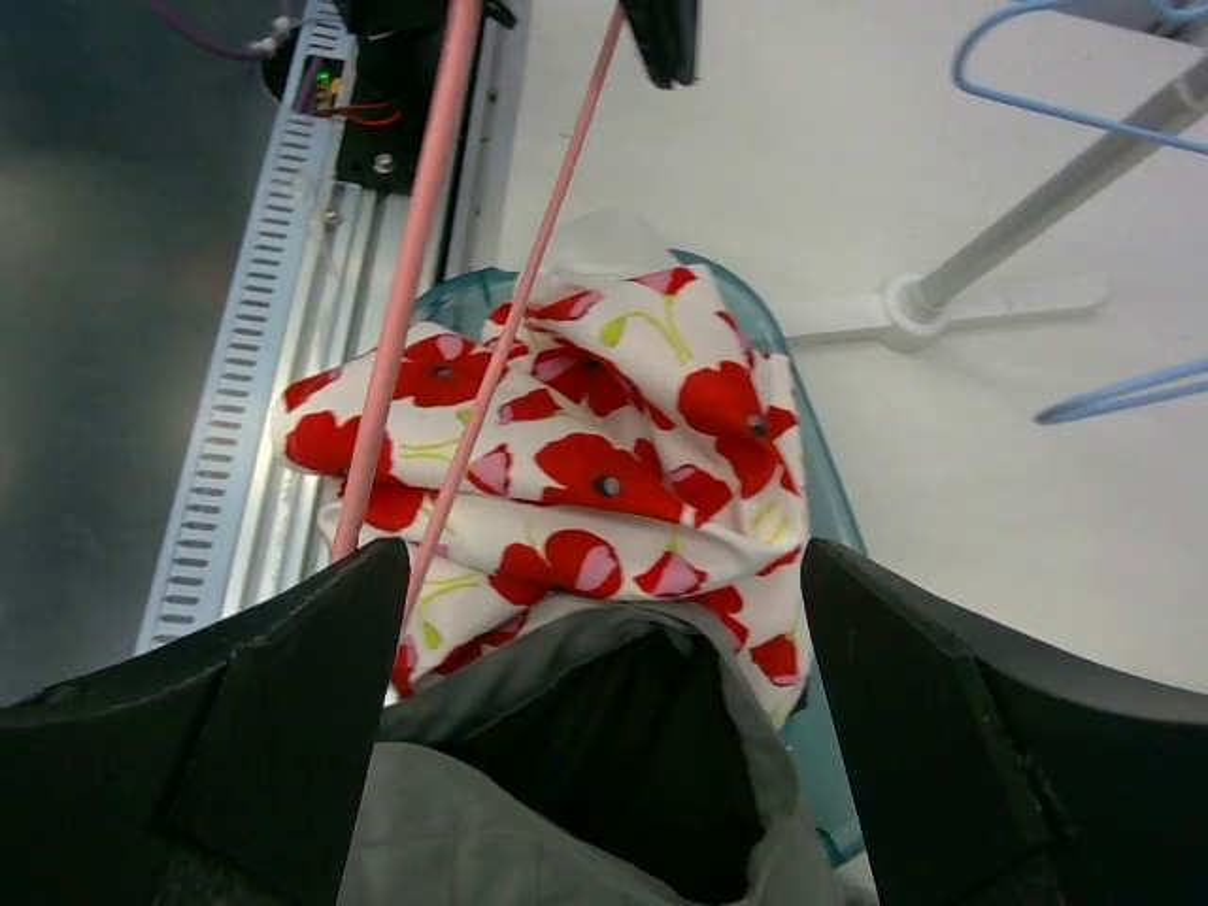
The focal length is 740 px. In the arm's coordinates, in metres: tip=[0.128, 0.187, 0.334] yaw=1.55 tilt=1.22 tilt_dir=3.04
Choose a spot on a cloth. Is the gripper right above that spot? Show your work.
Cloth: at (467, 825)
Going straight down, the gripper lands at: (518, 645)
Error right in the picture ≈ -0.017 m
Error up in the picture ≈ -0.072 m
Picture right, in the arm's axes = (cos(yaw), sin(yaw)) = (cos(1.55), sin(1.55)) = (0.021, 1.000)
Picture up, in the arm's axes = (-sin(yaw), cos(yaw)) = (-1.000, 0.021)
Move = error right × picture right + error up × picture up = -0.017 × (0.021, 1.000) + (-0.072) × (-1.000, 0.021) = (0.072, -0.019) m
Target = tip + move = (0.128, 0.187) + (0.072, -0.019) = (0.200, 0.168) m
Distance to move = √(0.072² + (-0.019)²) = 0.074 m
Lined up (within 0.02 m)? 0.074 ≥ 0.02, so no
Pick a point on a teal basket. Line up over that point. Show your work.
Teal basket: at (463, 301)
Going straight down, the gripper lands at: (518, 645)
Error right in the picture ≈ -0.034 m
Error up in the picture ≈ 0.199 m
Picture right, in the arm's axes = (cos(yaw), sin(yaw)) = (cos(1.55), sin(1.55)) = (0.021, 1.000)
Picture up, in the arm's axes = (-sin(yaw), cos(yaw)) = (-1.000, 0.021)
Move = error right × picture right + error up × picture up = -0.034 × (0.021, 1.000) + 0.199 × (-1.000, 0.021) = (-0.200, -0.030) m
Target = tip + move = (0.128, 0.187) + (-0.200, -0.030) = (-0.072, 0.157) m
Distance to move = √((-0.200)² + (-0.030)²) = 0.202 m
Lined up before the move (within 0.02 m)? 0.202 ≥ 0.02, so no
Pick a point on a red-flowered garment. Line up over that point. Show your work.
Red-flowered garment: at (635, 476)
Going straight down, the gripper lands at: (518, 645)
Error right in the picture ≈ 0.037 m
Error up in the picture ≈ 0.057 m
Picture right, in the arm's axes = (cos(yaw), sin(yaw)) = (cos(1.55), sin(1.55)) = (0.021, 1.000)
Picture up, in the arm's axes = (-sin(yaw), cos(yaw)) = (-1.000, 0.021)
Move = error right × picture right + error up × picture up = 0.037 × (0.021, 1.000) + 0.057 × (-1.000, 0.021) = (-0.056, 0.038) m
Target = tip + move = (0.128, 0.187) + (-0.056, 0.038) = (0.072, 0.225) m
Distance to move = √((-0.056)² + 0.038²) = 0.068 m
Lined up before the move (within 0.02 m)? 0.068 ≥ 0.02, so no
